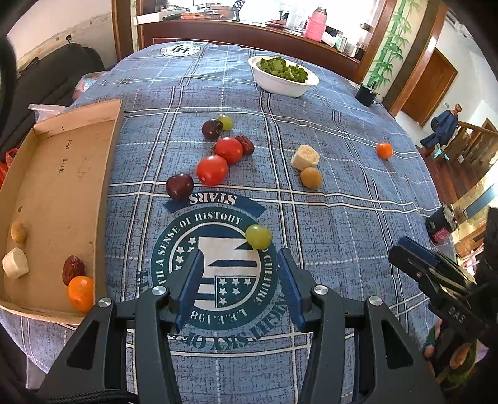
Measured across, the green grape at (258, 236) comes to 0.026 m.
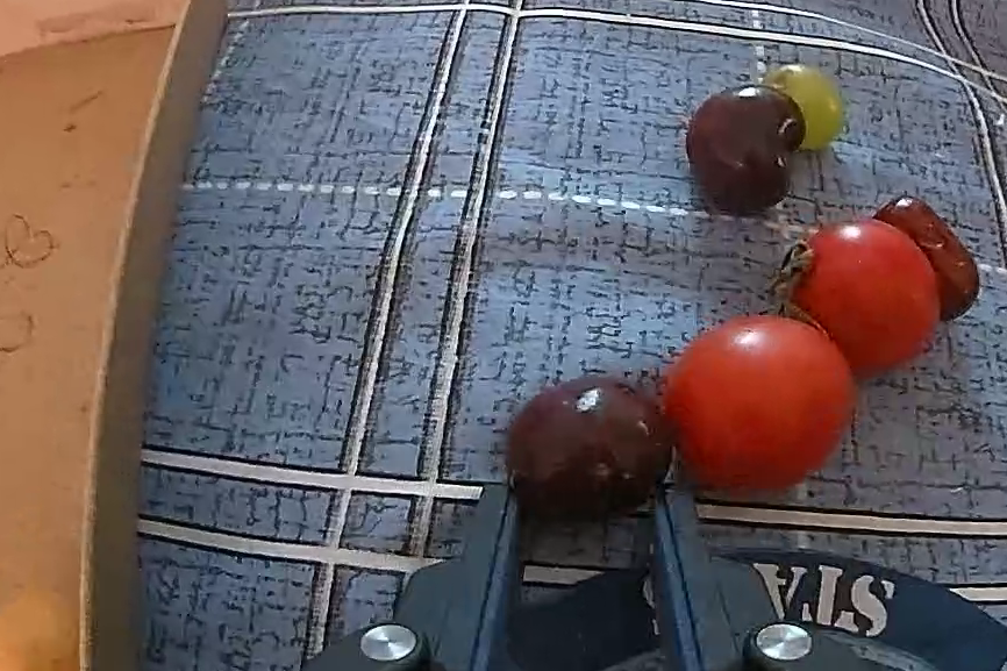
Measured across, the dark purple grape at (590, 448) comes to 0.028 m.
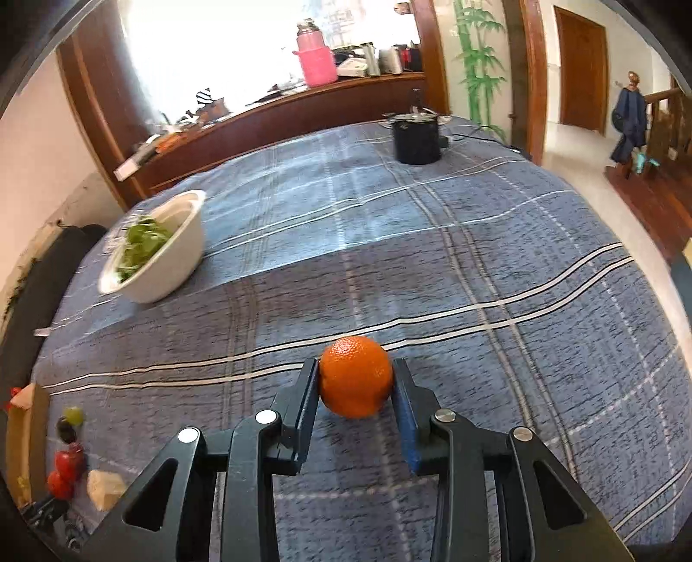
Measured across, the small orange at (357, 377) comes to 0.031 m.
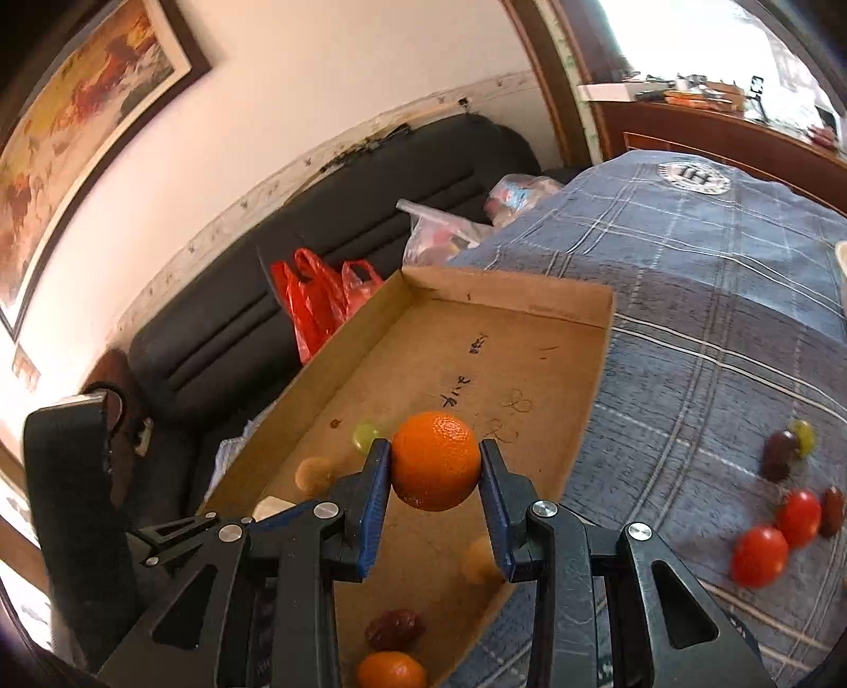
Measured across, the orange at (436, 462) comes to 0.030 m.
